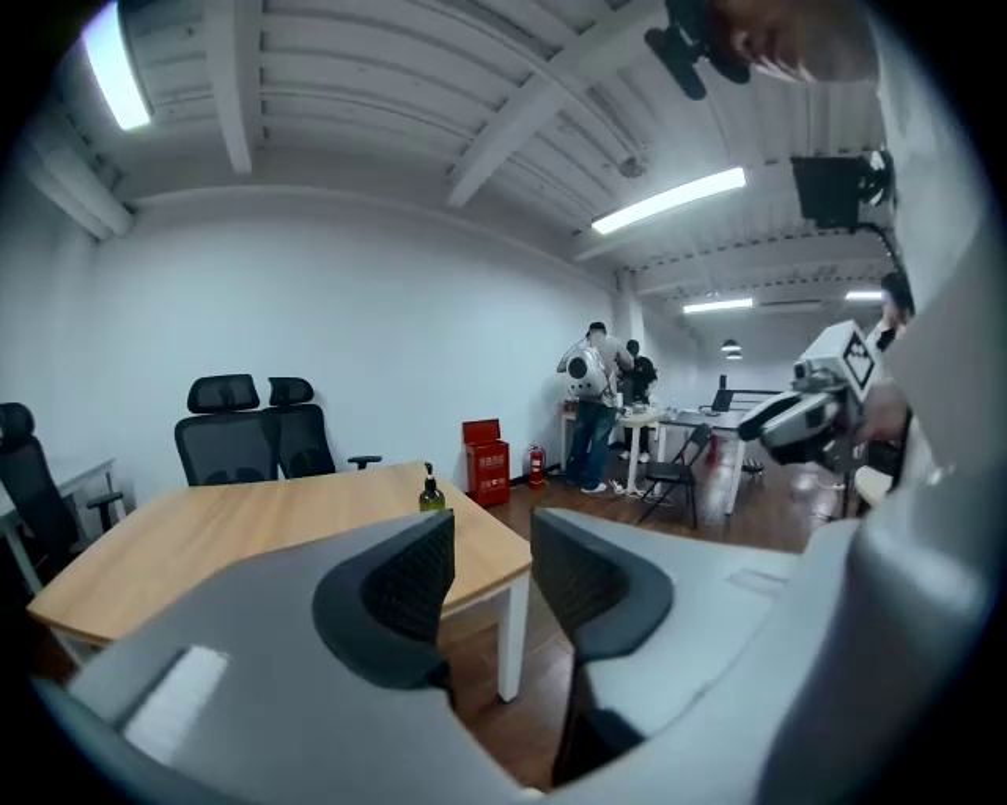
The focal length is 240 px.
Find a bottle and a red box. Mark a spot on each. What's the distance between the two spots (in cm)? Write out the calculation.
Bottle: at (431, 499), depth: about 43.6 cm
Red box: at (488, 453), depth: about 165.5 cm
Difference across the image: about 18.9 cm
Depth difference = 165.5 - 43.6 = 121.9 cm
Straight-line distance = sqrt(difference across the image^2 + depth difference^2) = sqrt(18.9^2 + 121.9^2) = 123.4 cm
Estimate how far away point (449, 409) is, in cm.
161.4
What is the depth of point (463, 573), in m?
0.32
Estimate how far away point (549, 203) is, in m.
1.65
